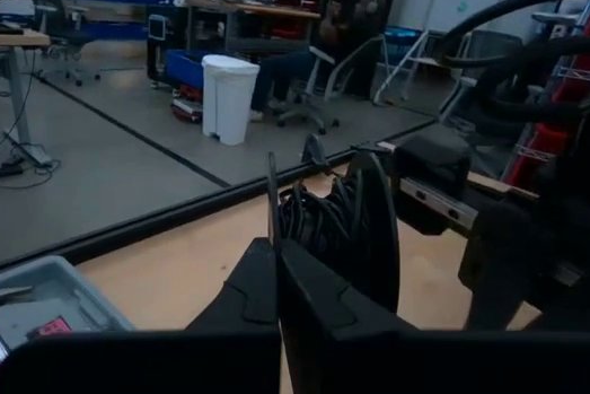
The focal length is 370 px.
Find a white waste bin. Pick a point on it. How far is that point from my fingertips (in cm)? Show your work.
Where the fingertips would meet: pixel (279, 257), depth ≈ 11.0 cm
White waste bin: pixel (229, 72), depth ≈ 269.6 cm
Ahead = object depth - fingertip depth = 269.6 - 11.0 = 258.6 cm
Right of the fingertips ≈ -13.2 cm
Down from the fingertips ≈ -91.2 cm
Distance = √(ahead² + right² + down²) = √(258.6² + (-13.2)² + (-91.2)²) = 274.5 cm
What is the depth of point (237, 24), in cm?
342.9
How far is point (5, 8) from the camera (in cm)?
308.3
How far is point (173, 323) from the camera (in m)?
0.310
